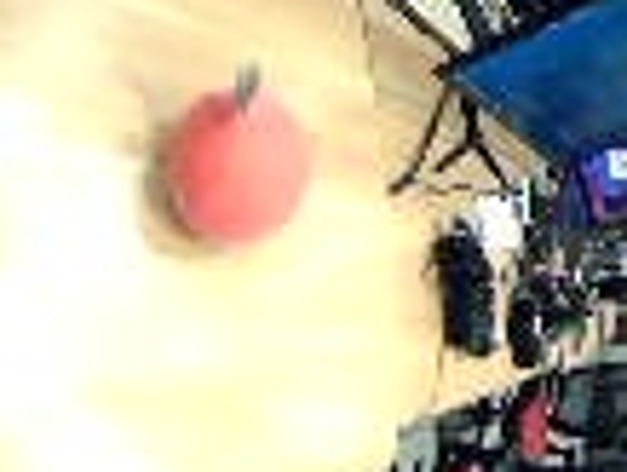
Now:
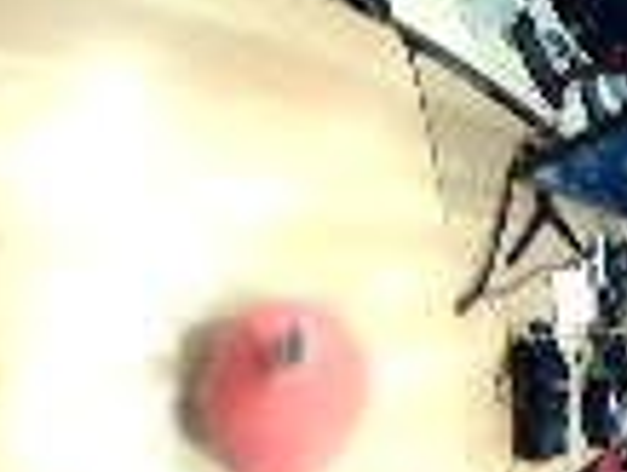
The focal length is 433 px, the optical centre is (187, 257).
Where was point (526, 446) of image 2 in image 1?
[454, 330]
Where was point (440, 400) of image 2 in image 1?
[373, 249]
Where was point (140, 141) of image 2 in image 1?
out of view
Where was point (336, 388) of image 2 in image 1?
[283, 145]
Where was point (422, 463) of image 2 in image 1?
[360, 300]
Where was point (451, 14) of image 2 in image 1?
out of view
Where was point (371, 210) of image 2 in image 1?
[311, 77]
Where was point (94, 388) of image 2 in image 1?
[76, 155]
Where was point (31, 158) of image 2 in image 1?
out of view
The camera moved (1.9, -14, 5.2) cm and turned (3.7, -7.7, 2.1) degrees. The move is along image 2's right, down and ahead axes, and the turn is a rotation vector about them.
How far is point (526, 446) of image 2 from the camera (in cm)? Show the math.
In image 1: (454, 330)
Lens distortion: too large to triangulate
Depth ≈ 51.5 cm
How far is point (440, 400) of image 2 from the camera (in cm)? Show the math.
In image 1: (373, 249)
Lens distortion: too large to triangulate
Depth ≈ 41.0 cm
